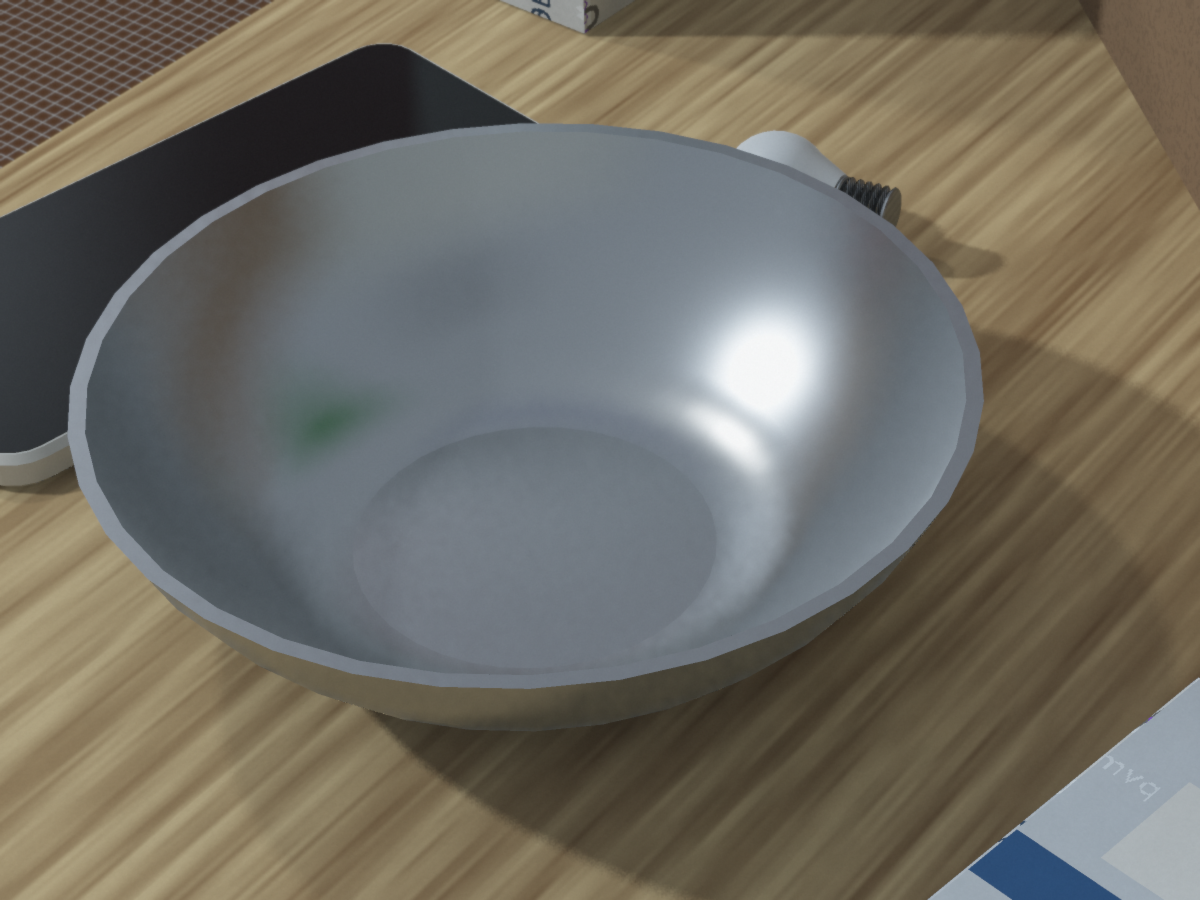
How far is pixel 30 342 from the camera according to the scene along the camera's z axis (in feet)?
1.789

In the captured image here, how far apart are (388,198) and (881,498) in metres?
0.120

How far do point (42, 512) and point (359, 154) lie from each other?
0.092 m

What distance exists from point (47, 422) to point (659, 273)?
0.123 meters

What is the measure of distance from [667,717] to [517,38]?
0.231 m

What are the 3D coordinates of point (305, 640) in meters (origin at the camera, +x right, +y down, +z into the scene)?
(-0.051, 0.033, 0.473)

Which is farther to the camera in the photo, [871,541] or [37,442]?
[37,442]

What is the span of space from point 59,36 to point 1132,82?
1565 millimetres

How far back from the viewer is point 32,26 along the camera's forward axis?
2.086 metres

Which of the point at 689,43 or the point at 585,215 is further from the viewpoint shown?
the point at 689,43

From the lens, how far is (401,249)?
0.535 meters

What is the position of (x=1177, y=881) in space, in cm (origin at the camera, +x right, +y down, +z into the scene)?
(8.6, 6.4, 40.4)

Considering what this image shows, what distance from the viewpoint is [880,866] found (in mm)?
443

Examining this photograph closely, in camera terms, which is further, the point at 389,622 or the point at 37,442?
the point at 37,442

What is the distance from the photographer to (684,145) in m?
0.530

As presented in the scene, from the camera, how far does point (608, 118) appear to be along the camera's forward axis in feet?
2.033

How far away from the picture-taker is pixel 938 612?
48.9 centimetres

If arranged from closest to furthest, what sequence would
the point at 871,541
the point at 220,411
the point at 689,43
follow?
1. the point at 871,541
2. the point at 220,411
3. the point at 689,43

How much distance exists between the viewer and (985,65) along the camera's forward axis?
0.633m

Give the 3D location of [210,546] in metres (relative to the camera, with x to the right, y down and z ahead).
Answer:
(-0.069, 0.017, 0.482)

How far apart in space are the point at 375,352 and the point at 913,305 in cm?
10.7

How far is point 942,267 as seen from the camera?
57.1cm

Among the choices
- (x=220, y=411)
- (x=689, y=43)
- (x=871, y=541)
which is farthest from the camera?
(x=689, y=43)
